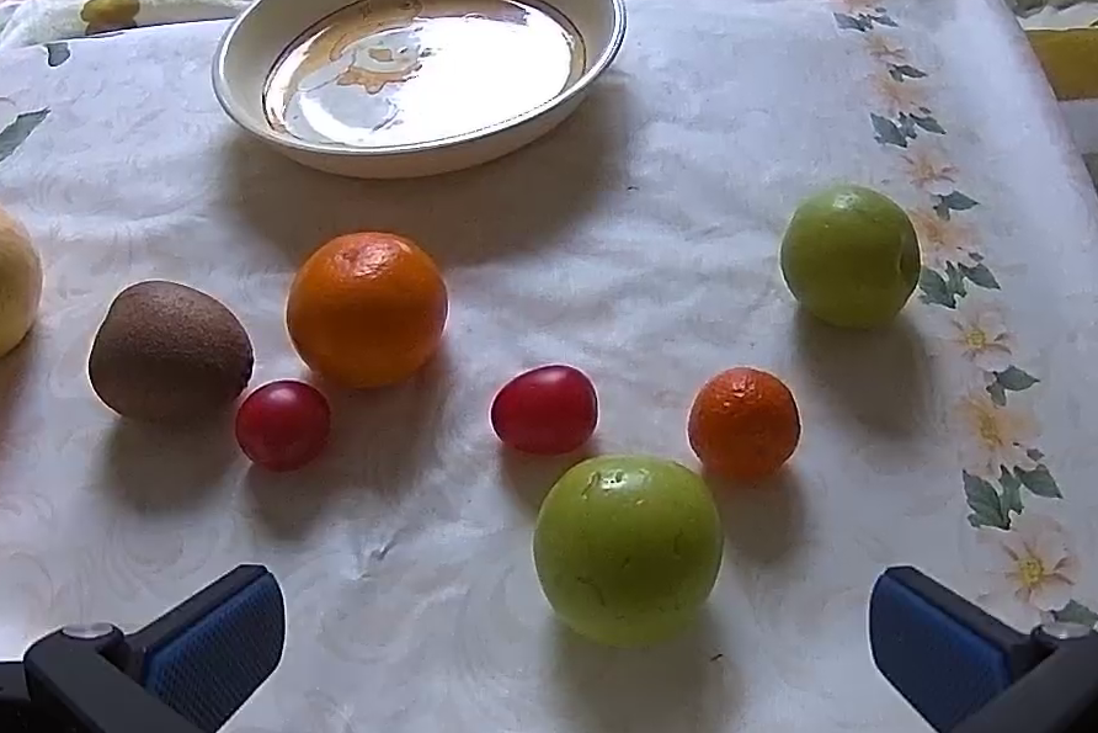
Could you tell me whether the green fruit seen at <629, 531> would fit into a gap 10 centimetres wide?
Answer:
yes
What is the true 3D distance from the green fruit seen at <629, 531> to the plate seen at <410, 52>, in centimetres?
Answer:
29.6 centimetres
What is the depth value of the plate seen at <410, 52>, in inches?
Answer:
17.2 inches
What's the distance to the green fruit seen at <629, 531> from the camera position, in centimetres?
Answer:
23.6 centimetres
